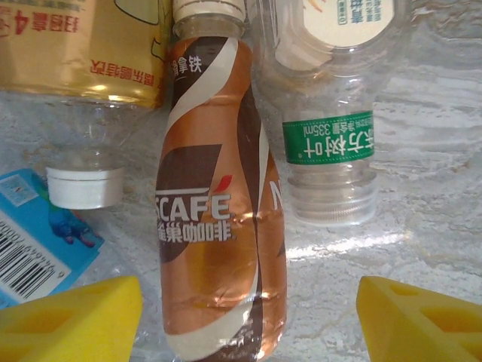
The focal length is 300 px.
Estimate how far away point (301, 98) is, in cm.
12.2
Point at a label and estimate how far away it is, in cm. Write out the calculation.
Position in the image: (337, 139)
Edge pixels: (285, 146), (373, 134)
Span in the image = √((373 − 285)² + (146 − 134)²) = 89 px
Real span ≈ 3.8 cm
Distance = focal length × real span ÷ span in the image = 300 × 3.8 ÷ 89 = 12.8 cm
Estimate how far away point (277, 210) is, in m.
0.125
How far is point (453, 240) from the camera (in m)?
0.184
